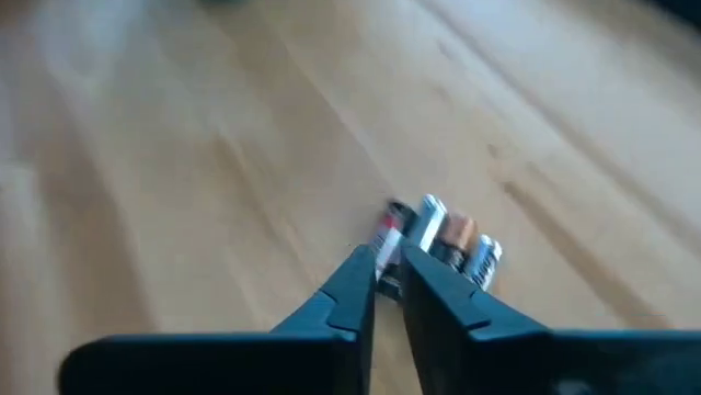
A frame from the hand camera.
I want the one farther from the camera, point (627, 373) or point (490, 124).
point (490, 124)

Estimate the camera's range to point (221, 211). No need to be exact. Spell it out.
twenty centimetres

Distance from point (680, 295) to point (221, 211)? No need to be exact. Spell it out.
twenty-two centimetres

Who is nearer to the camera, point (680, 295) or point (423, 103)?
point (680, 295)

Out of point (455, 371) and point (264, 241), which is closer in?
point (455, 371)

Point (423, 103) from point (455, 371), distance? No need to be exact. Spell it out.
seventeen centimetres

